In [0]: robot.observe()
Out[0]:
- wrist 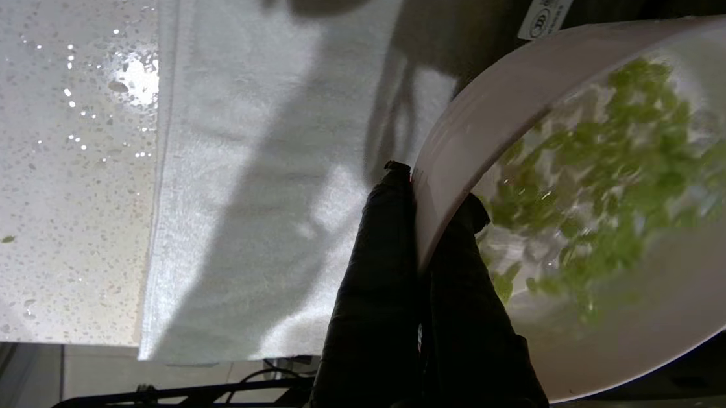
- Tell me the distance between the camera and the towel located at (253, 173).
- It's 32.3 centimeters away.
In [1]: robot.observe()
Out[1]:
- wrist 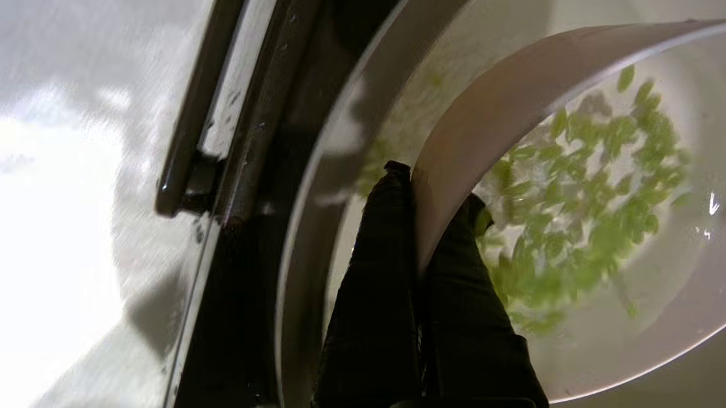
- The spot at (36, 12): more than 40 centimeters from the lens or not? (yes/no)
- No.
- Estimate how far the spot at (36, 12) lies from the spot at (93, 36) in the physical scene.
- About 2.3 centimeters.
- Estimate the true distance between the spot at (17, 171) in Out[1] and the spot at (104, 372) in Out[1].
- 13.1 centimeters or so.
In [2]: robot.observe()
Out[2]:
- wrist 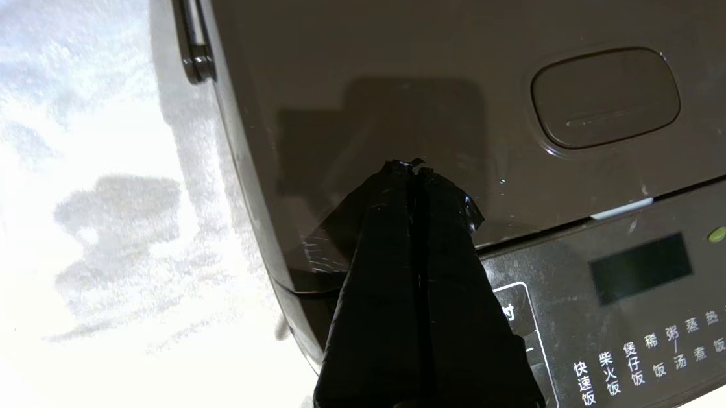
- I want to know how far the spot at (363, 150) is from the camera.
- Its depth is about 15.1 centimeters.
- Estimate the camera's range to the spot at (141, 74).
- 33.1 centimeters from the camera.
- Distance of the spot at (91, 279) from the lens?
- Approximately 30.1 centimeters.
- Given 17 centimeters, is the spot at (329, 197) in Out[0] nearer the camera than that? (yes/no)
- No.
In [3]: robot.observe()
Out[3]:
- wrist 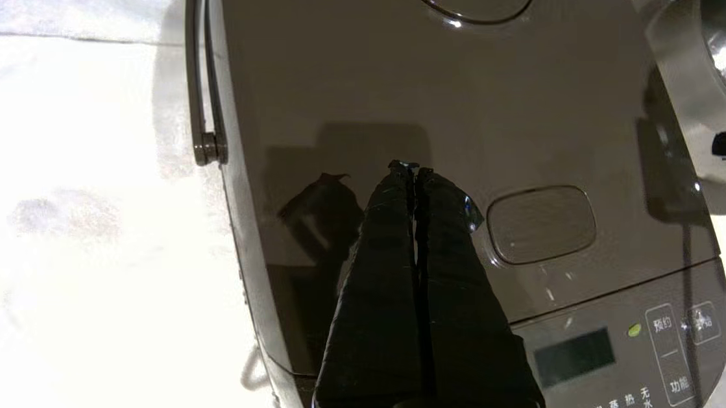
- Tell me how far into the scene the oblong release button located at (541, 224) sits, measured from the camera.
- That's 18.3 centimeters.
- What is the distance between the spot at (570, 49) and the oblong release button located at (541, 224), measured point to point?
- It comes to 9.4 centimeters.
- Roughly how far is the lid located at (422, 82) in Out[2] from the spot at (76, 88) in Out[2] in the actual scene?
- That's roughly 29.0 centimeters.
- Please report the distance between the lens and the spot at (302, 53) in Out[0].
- Close to 29.3 centimeters.
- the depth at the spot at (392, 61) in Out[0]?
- It's roughly 31.3 centimeters from the lens.
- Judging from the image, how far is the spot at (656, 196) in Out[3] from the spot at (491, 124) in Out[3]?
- I'd say 9.3 centimeters.
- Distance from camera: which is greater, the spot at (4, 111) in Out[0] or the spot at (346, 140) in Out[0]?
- It's the spot at (346, 140) in Out[0].
